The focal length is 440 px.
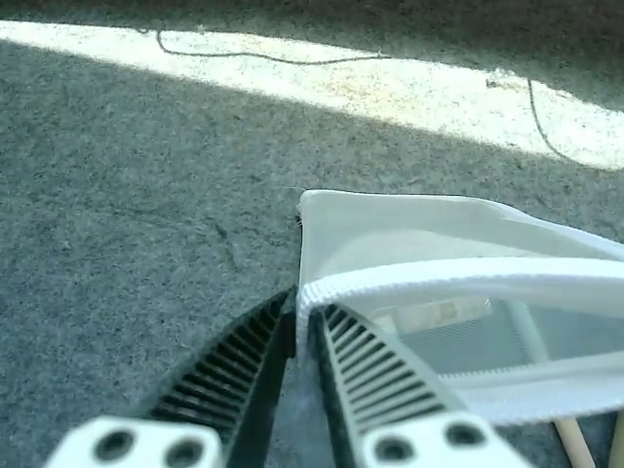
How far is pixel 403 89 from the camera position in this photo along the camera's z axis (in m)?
0.35

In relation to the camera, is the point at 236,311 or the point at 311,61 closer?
the point at 236,311

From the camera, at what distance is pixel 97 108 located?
1.101 ft

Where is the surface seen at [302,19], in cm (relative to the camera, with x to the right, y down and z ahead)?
(-0.7, -18.1, 37.4)

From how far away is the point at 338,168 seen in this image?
1.066 ft

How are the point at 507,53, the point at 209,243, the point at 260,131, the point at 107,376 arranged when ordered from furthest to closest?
1. the point at 507,53
2. the point at 260,131
3. the point at 209,243
4. the point at 107,376

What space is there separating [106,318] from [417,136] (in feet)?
0.83

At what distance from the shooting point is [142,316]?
0.28m

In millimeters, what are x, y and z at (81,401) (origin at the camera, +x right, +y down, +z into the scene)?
(-137, 100, 264)

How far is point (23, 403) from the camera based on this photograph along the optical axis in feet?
0.86

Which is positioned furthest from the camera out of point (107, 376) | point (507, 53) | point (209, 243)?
point (507, 53)

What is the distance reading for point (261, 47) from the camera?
1.188 feet

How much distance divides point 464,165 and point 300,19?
18.4 centimetres

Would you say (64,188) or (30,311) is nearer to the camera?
(30,311)

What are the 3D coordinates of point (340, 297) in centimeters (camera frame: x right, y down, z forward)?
(0.8, 1.8, 12.2)

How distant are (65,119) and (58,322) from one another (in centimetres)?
15.3

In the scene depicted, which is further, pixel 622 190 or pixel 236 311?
pixel 622 190

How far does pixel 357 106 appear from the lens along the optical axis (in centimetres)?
34.5

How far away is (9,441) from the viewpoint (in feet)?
0.84

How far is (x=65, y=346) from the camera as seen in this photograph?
274mm

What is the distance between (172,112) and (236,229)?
109 mm

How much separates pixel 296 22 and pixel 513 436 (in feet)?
1.13

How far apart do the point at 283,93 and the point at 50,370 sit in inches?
9.83
